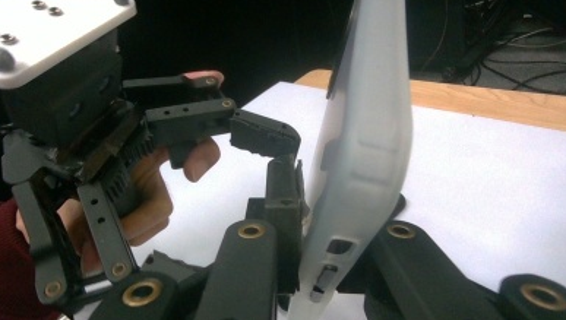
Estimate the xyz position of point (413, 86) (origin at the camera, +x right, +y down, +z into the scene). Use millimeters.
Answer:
(214, -120, 528)

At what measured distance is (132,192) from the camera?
0.20 meters

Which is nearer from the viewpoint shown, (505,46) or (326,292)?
(326,292)

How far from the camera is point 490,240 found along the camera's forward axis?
267 millimetres

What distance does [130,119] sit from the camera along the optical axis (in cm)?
16.2

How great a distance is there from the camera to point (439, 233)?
0.29 meters

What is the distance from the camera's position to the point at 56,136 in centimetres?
14.2

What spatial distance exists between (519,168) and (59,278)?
14.64 inches

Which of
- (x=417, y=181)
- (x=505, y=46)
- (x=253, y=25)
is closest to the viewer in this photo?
(x=417, y=181)

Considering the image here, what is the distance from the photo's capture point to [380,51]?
63 millimetres

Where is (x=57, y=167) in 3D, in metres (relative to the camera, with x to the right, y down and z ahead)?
(-0.103, 0.003, 0.142)

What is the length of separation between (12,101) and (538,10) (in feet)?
6.81

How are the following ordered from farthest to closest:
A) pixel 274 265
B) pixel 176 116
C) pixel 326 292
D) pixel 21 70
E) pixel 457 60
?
1. pixel 457 60
2. pixel 176 116
3. pixel 21 70
4. pixel 326 292
5. pixel 274 265

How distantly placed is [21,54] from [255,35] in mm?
1285

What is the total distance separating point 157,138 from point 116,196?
1.56 inches

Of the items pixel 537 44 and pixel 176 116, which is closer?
pixel 176 116

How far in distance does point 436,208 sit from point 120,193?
27.8 cm

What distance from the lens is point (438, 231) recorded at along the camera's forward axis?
289mm

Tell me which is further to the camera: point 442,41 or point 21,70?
point 442,41

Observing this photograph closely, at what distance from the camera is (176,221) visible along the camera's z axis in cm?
43.2

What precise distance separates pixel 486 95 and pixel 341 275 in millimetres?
480

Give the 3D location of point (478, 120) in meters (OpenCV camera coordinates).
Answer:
(0.235, -0.047, 0.385)

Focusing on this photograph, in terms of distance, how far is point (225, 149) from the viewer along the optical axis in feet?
1.76
